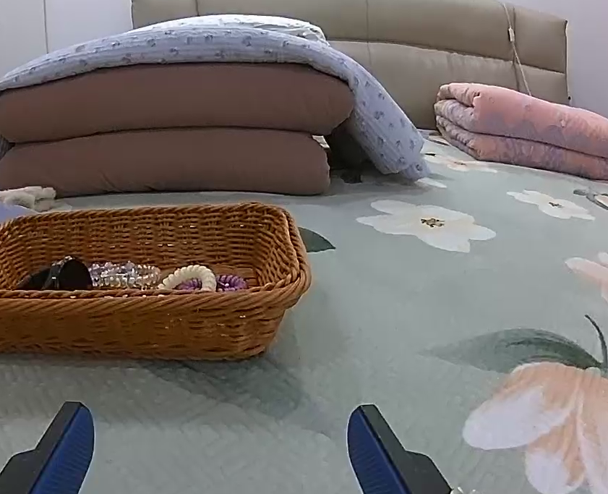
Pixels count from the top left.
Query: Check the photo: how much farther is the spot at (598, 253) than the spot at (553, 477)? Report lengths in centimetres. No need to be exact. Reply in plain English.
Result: The spot at (598, 253) sits 35 cm further back.
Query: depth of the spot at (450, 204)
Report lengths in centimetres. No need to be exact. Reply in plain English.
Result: About 71 cm from the camera.
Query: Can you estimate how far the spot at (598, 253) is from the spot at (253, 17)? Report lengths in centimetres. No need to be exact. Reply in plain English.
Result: ~114 cm
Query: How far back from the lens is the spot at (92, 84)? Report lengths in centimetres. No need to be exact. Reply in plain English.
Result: It's 64 cm away.
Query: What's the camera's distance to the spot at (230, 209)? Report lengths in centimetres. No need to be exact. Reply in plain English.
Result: 41 cm or so.
